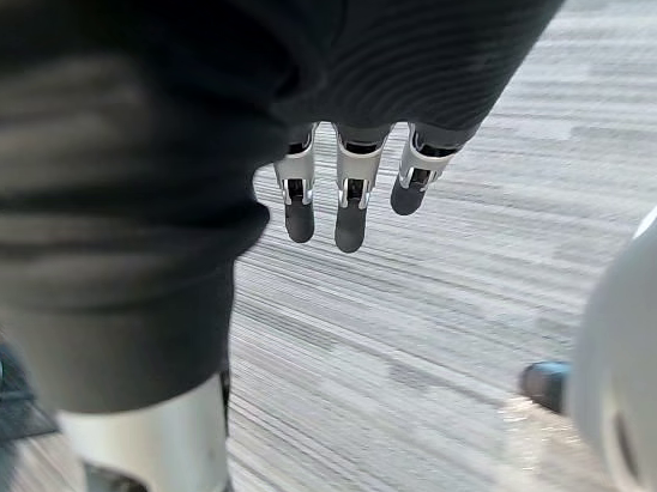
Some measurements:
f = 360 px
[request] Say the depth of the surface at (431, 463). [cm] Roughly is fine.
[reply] about 47 centimetres
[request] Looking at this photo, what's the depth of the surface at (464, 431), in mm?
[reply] about 462 millimetres
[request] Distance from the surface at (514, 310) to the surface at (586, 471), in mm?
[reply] about 186 millimetres
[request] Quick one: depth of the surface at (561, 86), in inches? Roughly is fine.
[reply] about 20 inches
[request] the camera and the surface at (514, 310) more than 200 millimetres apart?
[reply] yes
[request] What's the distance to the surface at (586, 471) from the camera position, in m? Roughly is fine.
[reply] about 0.40 metres
